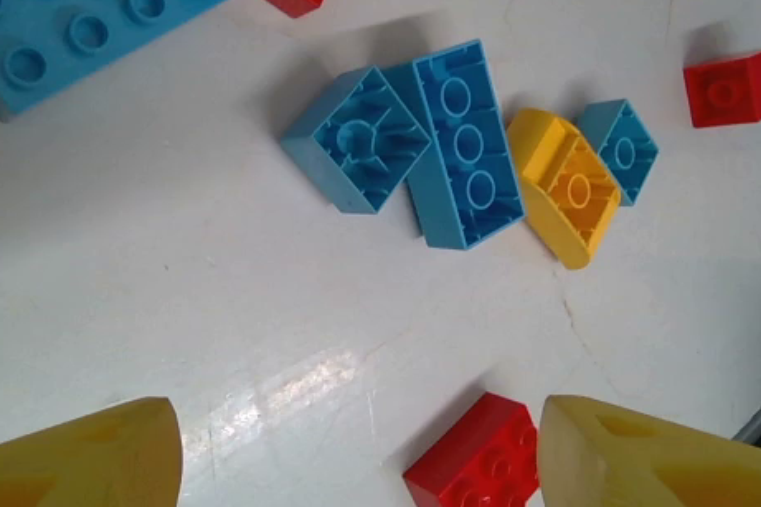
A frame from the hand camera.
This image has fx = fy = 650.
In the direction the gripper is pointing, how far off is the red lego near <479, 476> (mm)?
About 86 millimetres
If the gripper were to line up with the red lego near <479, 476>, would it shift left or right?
Right
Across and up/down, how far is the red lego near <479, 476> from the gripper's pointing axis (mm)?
42 millimetres right, 110 millimetres down
